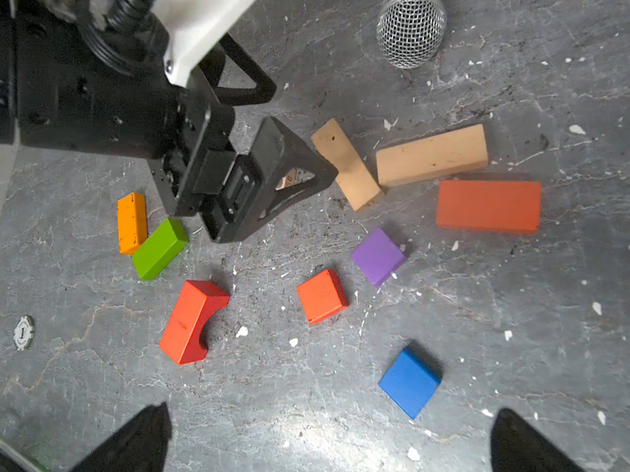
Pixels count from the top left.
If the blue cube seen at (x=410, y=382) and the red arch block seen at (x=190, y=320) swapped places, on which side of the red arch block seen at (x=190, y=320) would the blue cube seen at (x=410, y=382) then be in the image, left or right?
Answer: left
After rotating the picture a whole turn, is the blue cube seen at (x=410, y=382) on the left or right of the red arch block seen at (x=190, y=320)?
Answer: right
